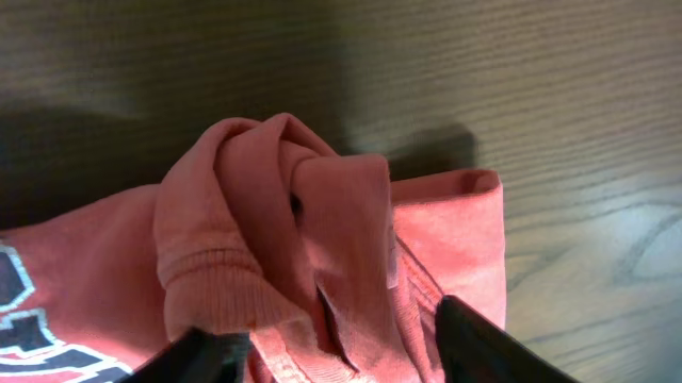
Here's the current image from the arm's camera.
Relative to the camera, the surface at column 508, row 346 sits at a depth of 6.5 cm.
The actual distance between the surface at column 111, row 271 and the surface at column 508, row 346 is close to 11.2 cm.
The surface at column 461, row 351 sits 7.6 cm from the camera.
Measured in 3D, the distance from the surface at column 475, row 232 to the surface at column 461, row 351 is 6.9 cm.
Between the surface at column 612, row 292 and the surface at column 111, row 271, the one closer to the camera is the surface at column 111, row 271.
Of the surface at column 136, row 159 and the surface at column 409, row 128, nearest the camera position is the surface at column 136, row 159.
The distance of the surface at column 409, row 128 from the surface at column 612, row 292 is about 17.9 cm.
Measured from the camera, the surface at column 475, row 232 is 13.7 cm away.
